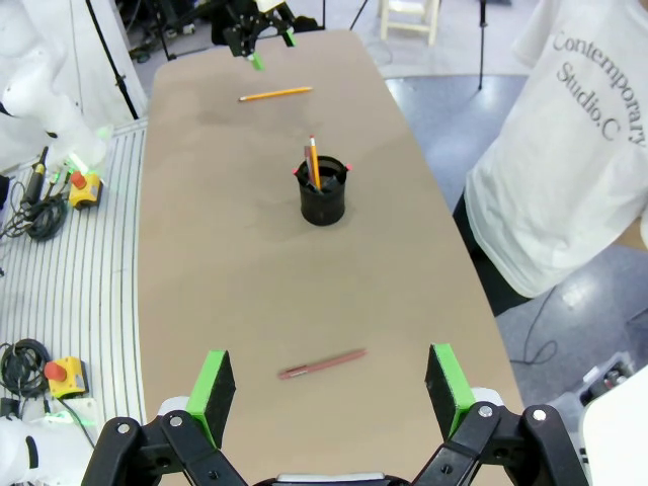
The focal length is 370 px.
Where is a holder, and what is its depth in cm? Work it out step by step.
Pixel: (323, 203)
Opposite edges: (317, 223), (322, 156)
Span in pixels = sqrt((322 - 317)^2 + (223 - 156)^2) = 67 px
Actual span: about 11.9 cm
Depth = focal length * actual span / span in pixels = 370 * 11.9 / 67 = 65.7 cm
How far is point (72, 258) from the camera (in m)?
0.790
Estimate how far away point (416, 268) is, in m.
0.624
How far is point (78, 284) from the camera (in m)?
0.759
